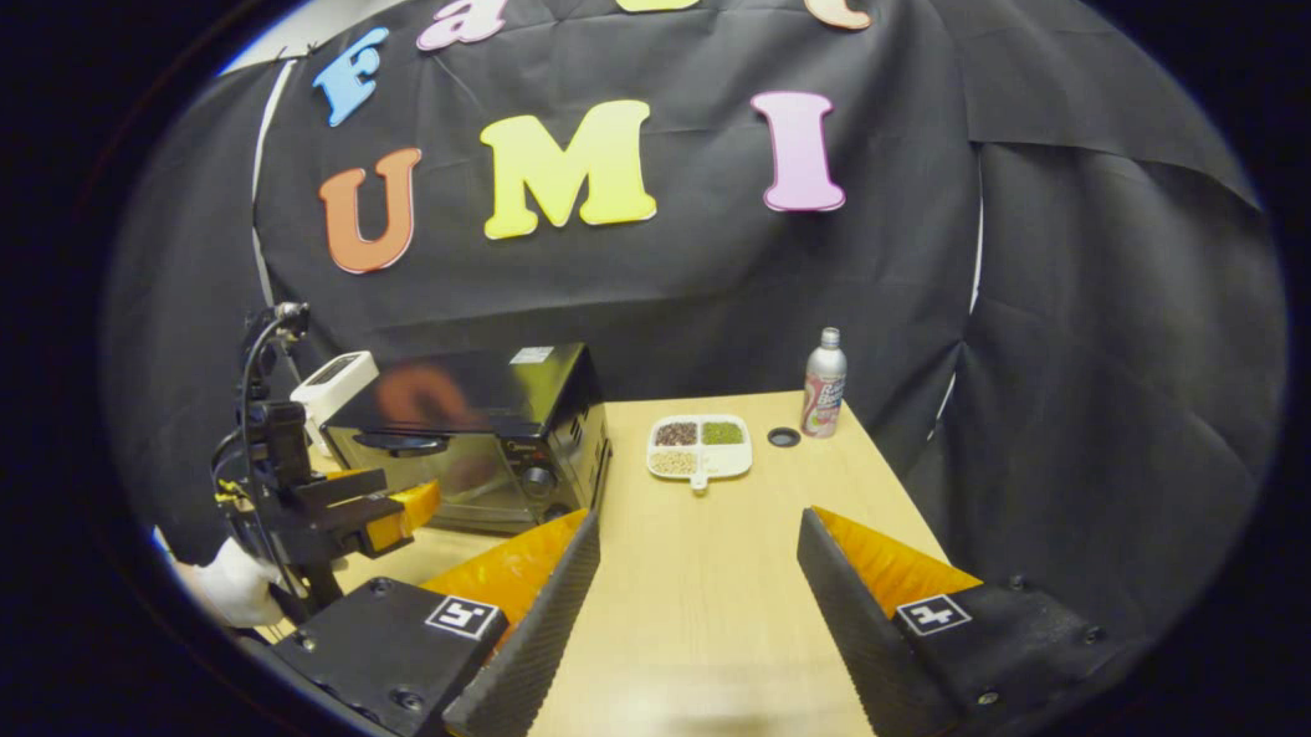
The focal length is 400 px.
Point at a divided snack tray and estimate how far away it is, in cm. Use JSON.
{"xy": [718, 459], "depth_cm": 57.0}
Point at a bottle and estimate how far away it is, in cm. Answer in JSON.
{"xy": [829, 366], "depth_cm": 57.2}
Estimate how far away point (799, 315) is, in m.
0.768
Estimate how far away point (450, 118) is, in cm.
53.0
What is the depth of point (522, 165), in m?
0.609
